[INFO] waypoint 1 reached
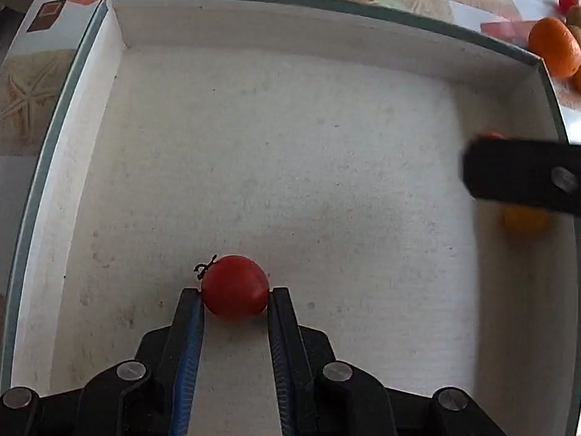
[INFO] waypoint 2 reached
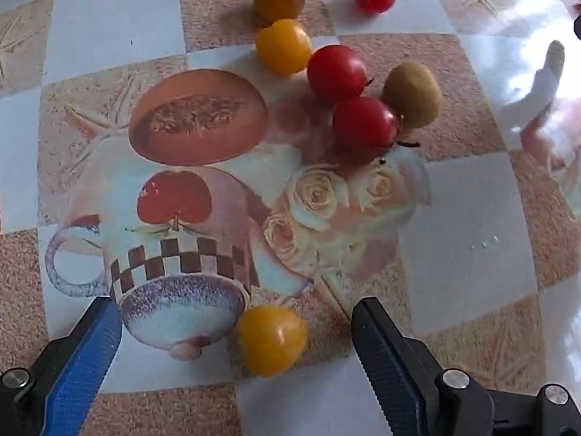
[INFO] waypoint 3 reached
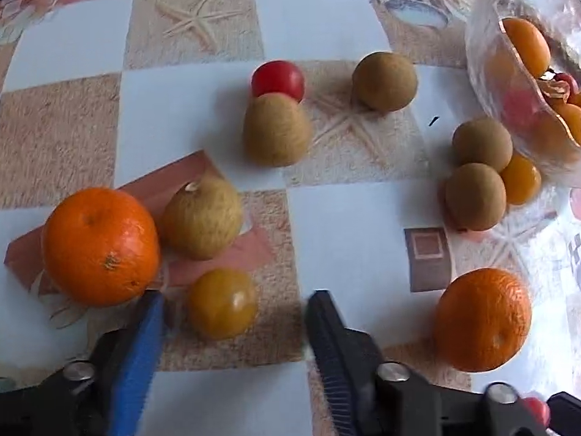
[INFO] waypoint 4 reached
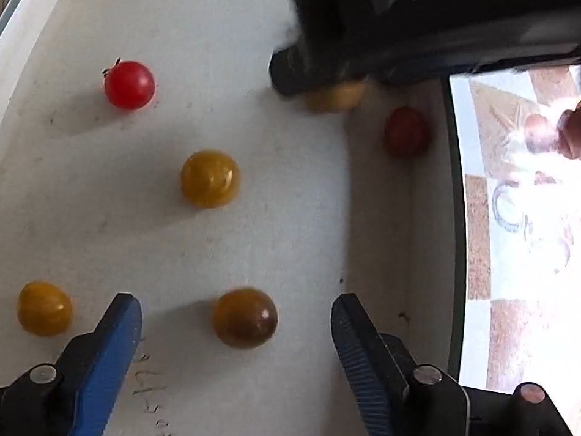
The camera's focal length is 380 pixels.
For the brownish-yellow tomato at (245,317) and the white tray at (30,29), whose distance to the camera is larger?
The white tray.
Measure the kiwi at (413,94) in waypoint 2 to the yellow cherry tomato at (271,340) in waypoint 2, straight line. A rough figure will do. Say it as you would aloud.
Nine centimetres.
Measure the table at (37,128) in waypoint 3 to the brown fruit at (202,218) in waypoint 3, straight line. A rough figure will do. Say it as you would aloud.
Ten centimetres.
